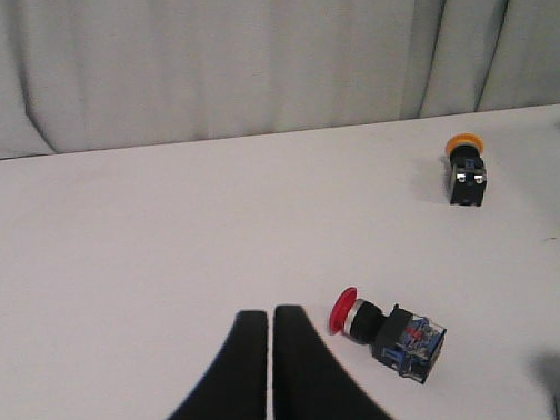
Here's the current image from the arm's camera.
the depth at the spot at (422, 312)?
Around 43.5 cm
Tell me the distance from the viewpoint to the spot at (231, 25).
Around 57.4 cm
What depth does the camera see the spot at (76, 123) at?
Around 62.2 cm
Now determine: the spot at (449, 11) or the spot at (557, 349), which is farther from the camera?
The spot at (449, 11)
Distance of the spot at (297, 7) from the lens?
Around 57.2 cm
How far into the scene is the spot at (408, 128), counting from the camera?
Around 67.7 cm
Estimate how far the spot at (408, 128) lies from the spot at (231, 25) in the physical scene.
Around 25.2 cm
